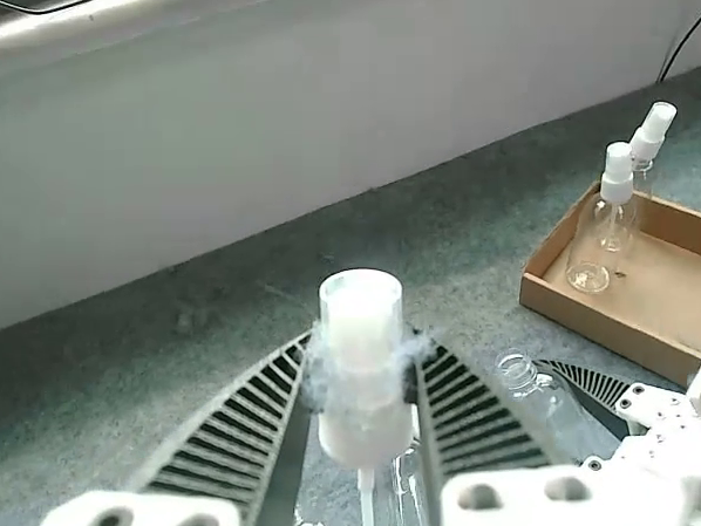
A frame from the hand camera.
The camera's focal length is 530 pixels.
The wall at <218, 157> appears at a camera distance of 517 mm.
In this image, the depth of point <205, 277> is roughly 560 mm.
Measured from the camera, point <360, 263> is 546 mm away.
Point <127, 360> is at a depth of 500 mm.
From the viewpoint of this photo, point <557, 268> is 506 mm away.
